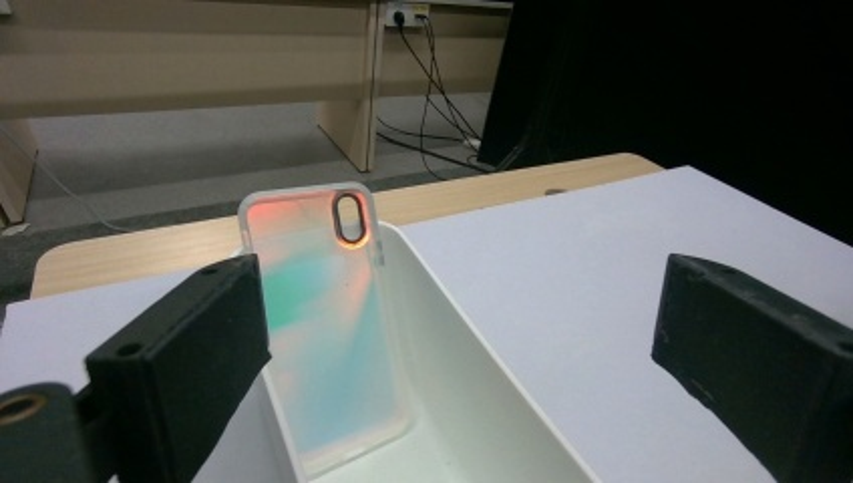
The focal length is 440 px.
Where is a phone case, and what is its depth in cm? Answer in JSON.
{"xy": [308, 228], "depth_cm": 24.3}
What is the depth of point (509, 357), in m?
0.32
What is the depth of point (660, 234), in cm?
49.3
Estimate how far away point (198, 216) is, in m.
1.47
